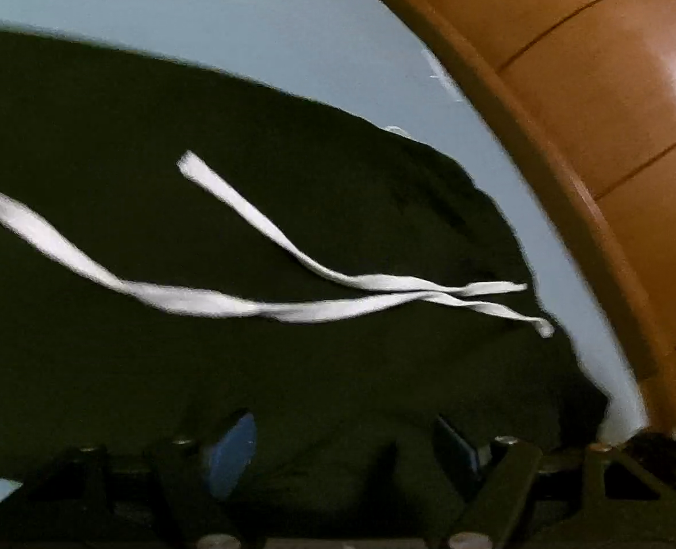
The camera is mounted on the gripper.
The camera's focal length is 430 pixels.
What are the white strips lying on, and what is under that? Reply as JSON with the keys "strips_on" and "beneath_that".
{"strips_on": "dark fabric", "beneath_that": "light blue surface"}
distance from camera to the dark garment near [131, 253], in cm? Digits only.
16.3
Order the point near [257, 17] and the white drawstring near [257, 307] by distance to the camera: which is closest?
white drawstring
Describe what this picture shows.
Two white, ribbon-like strips lie across a piece of dark fabric on a light blue surface with a brown edge, with the dark jaws of a gripper at the bottom.
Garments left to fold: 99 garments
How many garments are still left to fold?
There are 99 garments left to fold.
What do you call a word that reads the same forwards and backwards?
A palindrome
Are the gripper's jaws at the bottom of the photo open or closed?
The jaws are open, with a wide gap between them.
